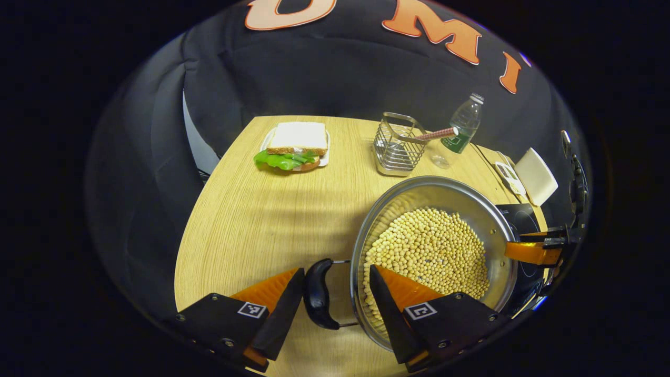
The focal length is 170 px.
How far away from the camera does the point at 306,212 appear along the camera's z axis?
0.237m

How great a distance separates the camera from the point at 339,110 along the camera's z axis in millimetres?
430

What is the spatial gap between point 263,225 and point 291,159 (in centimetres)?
12.3

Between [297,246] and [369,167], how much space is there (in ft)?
0.666

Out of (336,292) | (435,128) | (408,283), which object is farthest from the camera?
(435,128)

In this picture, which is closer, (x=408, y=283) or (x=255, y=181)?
(x=408, y=283)

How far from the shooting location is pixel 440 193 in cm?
20.6

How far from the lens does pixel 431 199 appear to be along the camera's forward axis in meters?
0.215

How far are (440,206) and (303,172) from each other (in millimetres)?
234

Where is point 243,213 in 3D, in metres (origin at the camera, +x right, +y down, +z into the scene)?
(-0.138, 0.042, 0.226)

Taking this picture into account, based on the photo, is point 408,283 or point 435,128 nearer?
point 408,283

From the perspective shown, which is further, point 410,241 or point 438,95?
point 438,95

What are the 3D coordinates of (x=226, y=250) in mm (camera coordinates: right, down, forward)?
(-152, 97, 184)

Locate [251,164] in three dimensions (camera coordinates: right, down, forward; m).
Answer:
(-0.161, -0.053, 0.293)

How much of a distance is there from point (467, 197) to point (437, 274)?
13.3 cm

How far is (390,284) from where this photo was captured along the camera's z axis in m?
0.103

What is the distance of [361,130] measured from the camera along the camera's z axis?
1.294 ft

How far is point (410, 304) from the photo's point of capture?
2.81 inches

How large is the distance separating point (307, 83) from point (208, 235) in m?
0.441

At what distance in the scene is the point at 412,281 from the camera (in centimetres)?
10.3

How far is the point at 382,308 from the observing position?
8.6 cm

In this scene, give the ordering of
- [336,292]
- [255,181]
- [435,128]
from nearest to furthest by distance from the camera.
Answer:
[336,292] → [255,181] → [435,128]

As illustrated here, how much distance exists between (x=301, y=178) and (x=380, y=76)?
0.359 m
